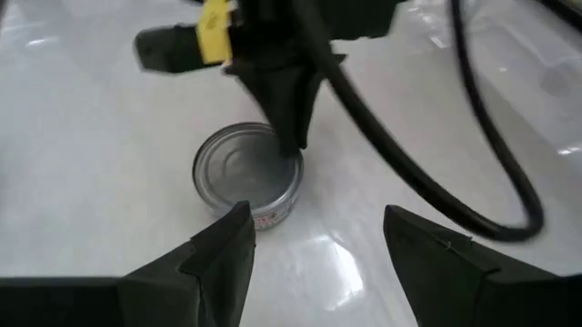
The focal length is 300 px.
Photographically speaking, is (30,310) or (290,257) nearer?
(30,310)

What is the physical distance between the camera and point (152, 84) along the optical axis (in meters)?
0.32

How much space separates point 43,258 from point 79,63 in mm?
228

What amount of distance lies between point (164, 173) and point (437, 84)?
12.28 inches

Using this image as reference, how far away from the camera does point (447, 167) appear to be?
0.918 feet

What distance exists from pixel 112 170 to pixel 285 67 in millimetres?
186

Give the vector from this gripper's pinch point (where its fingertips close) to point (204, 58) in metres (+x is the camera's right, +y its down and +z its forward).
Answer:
(-0.066, -0.084, 0.070)

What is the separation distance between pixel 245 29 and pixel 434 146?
213 mm

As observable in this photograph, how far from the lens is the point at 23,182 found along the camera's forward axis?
25.3 centimetres

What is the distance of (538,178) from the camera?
278 mm

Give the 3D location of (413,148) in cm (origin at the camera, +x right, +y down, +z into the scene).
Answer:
(11.7, -1.6, 29.0)

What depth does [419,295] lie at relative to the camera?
3.15 inches

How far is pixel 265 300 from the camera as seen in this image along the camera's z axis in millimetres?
212

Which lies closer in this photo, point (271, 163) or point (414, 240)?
point (414, 240)

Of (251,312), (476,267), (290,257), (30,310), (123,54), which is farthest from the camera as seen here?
(123,54)

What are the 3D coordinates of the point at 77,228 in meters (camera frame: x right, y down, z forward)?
(-0.174, 0.051, 0.234)

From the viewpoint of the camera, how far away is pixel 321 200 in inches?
10.09

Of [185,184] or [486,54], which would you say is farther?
[486,54]

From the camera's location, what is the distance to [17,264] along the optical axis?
0.713 ft

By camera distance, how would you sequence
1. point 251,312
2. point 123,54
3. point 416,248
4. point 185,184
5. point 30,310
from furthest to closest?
point 123,54 → point 185,184 → point 251,312 → point 416,248 → point 30,310

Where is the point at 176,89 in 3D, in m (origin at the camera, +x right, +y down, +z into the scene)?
(-0.128, -0.083, 0.319)

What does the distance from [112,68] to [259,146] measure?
230mm

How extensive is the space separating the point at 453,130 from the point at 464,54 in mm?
132

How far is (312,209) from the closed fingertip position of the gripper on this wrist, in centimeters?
14.3

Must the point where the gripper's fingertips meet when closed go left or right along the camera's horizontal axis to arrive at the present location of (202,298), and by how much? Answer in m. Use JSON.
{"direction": "left", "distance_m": 0.030}

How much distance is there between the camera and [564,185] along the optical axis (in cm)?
27.4

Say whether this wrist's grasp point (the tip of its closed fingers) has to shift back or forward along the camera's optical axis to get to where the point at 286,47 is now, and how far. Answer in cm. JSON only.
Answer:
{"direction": "forward", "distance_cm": 7.7}
